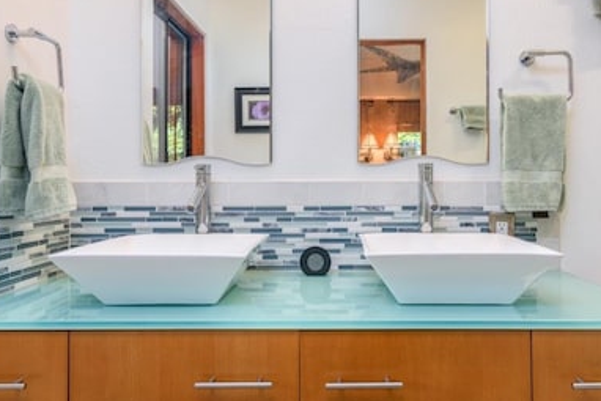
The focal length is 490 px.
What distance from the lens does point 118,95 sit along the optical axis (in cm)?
170

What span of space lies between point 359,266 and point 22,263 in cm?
100

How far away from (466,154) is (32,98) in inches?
51.2

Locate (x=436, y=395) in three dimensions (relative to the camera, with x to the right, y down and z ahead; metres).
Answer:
(0.29, 0.41, 1.01)

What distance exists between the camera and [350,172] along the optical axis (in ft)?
5.41

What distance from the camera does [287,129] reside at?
1.66m

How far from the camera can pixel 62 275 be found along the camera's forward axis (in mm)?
1632

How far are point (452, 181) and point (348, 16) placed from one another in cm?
66

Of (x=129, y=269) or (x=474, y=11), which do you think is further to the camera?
(x=474, y=11)

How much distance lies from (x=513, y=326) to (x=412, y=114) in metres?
0.83

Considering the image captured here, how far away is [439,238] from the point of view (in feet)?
4.92

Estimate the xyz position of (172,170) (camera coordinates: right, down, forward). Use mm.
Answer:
(-433, -103, 1690)

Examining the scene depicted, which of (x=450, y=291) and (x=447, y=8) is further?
(x=447, y=8)

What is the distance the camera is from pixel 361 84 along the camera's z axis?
163 cm

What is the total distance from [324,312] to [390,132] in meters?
0.75

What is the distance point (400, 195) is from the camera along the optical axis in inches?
63.6

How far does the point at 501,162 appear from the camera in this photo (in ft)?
5.15

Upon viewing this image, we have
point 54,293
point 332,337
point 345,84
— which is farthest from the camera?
point 345,84

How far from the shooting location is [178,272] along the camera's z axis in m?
1.12

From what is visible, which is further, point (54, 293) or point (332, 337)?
point (54, 293)

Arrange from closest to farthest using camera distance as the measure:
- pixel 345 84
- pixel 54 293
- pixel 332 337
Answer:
pixel 332 337 < pixel 54 293 < pixel 345 84

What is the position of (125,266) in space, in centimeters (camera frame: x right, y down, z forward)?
(-39, 15, 112)

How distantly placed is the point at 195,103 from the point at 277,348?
963 millimetres
